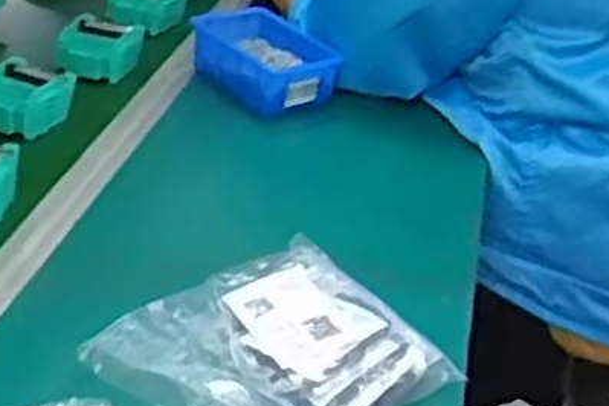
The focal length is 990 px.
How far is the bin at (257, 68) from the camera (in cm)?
101.1
